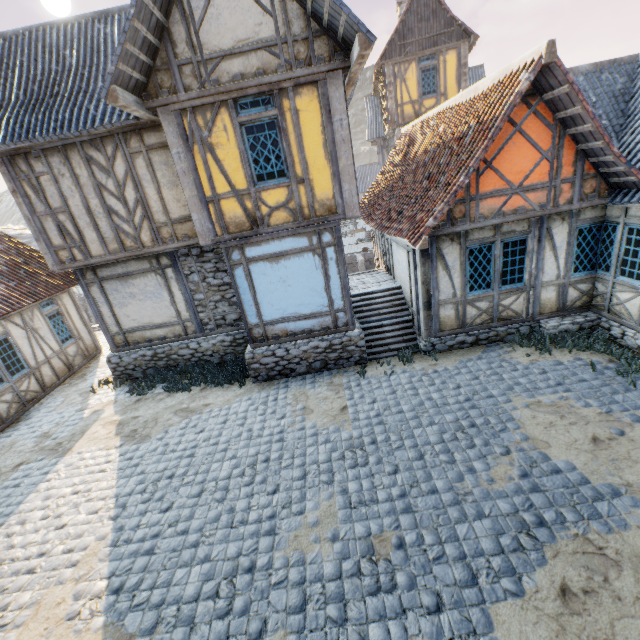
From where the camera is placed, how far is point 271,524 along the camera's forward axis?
17.1 feet

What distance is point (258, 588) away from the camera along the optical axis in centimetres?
440

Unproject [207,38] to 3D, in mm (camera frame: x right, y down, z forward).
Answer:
(-2271, -5684, 6461)

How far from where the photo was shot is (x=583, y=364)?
24.4 ft

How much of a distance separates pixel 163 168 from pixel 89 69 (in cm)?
308

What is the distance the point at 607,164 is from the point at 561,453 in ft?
19.5

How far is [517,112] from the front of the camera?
6.50 m

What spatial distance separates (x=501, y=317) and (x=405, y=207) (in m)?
4.02

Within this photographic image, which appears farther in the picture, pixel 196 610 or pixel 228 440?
pixel 228 440

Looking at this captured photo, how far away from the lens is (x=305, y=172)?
7.46 metres

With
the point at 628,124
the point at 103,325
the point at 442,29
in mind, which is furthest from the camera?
the point at 442,29

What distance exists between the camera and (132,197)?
8.38m

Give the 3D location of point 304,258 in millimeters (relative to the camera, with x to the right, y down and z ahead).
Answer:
(-397, -1575, 8195)

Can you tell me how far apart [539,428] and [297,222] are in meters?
6.70

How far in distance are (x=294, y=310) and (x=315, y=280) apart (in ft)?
3.33

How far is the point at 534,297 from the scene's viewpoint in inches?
337

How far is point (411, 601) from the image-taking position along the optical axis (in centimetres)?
396

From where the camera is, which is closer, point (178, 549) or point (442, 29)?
point (178, 549)

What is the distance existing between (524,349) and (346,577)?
22.9 feet

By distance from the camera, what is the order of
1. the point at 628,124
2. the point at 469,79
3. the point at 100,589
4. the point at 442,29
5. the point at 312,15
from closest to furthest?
1. the point at 100,589
2. the point at 312,15
3. the point at 628,124
4. the point at 442,29
5. the point at 469,79

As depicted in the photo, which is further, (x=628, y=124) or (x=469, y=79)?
(x=469, y=79)

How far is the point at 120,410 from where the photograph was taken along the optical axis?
9.23 m

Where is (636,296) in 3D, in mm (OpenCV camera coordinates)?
(7341, -545, 7422)
